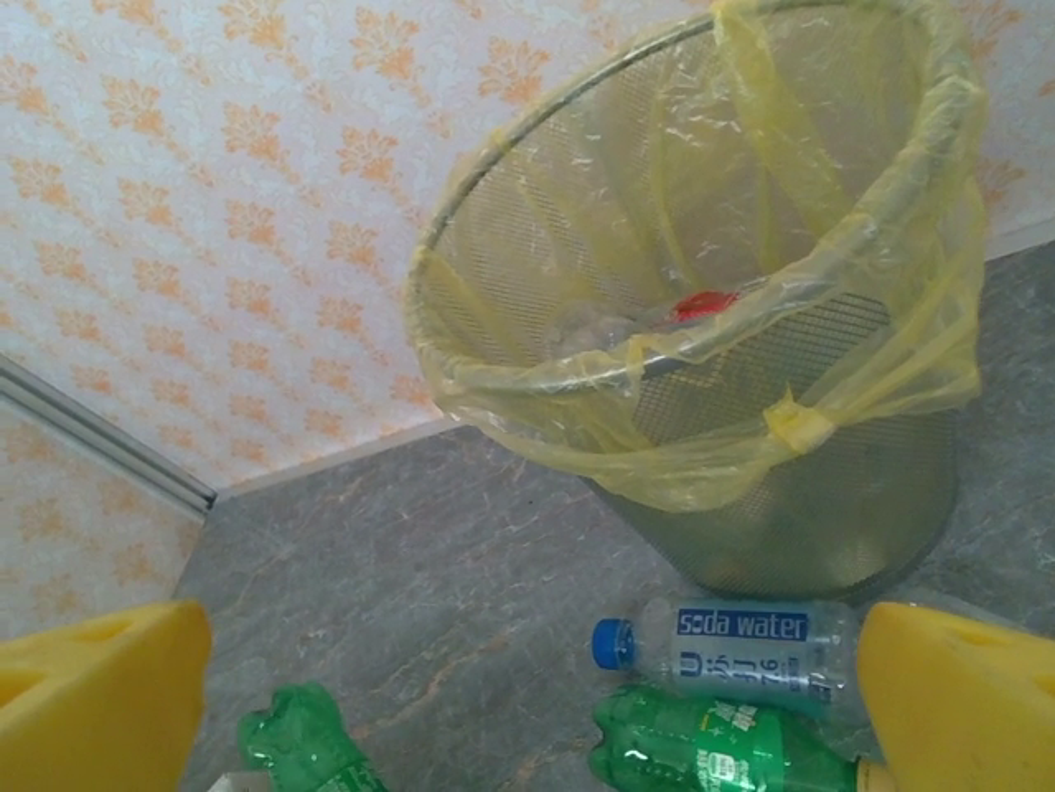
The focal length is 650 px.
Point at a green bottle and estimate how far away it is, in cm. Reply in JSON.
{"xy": [711, 753], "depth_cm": 33.3}
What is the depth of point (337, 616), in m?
0.629
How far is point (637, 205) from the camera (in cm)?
43.9
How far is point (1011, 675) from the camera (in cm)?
6.9
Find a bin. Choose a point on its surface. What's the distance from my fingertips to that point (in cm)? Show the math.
Where the fingertips would meet: pixel (536, 633), depth ≈ 9.3 cm
Bin: pixel (858, 479), depth ≈ 30.5 cm
Forward = object depth - fingertip depth = 30.5 - 9.3 = 21.2 cm
Right of the fingertips ≈ 15.4 cm
Down from the fingertips ≈ 0.7 cm
Straight-line distance = √(forward² + right² + down²) = √(21.2² + 15.4² + 0.7²) = 26.2 cm
